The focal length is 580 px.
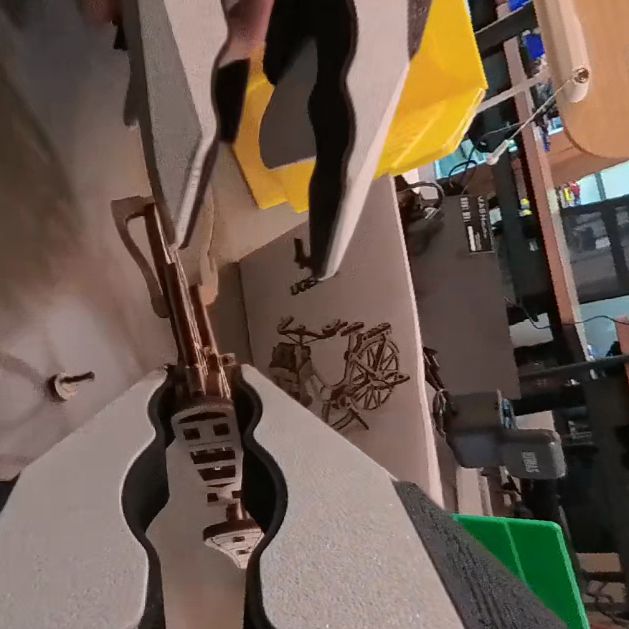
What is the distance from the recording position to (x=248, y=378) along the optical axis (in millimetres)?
124

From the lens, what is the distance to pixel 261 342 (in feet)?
0.94

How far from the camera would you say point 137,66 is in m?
0.15

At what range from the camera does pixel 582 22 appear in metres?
0.62

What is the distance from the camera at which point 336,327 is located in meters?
0.26

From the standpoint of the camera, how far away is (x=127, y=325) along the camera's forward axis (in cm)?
21.4

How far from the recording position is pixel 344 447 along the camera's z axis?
0.339 ft

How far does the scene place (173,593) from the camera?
0.627 ft

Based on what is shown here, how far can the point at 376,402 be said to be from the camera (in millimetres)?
240
